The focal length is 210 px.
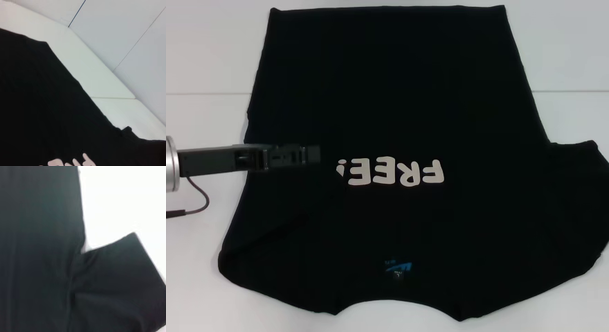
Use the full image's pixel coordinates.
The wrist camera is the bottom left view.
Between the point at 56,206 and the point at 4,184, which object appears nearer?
the point at 56,206

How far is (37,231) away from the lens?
1.126ft

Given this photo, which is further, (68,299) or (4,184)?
(4,184)

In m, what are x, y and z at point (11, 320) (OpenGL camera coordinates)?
(-0.104, -0.104, -0.311)

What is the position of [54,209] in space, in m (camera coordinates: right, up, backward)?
(-0.047, 0.064, -0.341)

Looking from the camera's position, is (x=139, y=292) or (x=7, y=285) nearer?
(x=139, y=292)

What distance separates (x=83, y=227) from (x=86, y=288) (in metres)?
0.088

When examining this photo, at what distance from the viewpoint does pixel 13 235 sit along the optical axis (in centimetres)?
36.5

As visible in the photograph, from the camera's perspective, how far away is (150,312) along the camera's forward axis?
25.4 cm

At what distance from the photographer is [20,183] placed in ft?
1.305

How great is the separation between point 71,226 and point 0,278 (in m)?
0.145

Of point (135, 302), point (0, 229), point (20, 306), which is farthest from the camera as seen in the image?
point (0, 229)

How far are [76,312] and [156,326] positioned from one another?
0.102 metres

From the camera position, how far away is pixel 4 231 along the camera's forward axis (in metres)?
0.378

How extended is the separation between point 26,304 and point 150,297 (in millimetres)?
173

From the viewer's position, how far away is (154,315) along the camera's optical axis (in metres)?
0.253

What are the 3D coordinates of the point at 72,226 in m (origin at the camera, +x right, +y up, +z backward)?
(-0.016, 0.034, -0.316)

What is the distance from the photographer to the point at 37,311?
0.978 feet

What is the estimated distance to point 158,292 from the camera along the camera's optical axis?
259 millimetres

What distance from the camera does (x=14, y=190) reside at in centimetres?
40.0

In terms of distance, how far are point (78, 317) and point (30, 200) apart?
21.9 cm

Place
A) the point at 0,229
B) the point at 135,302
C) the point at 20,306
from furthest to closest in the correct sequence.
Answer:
the point at 0,229, the point at 20,306, the point at 135,302

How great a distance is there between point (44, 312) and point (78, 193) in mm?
186
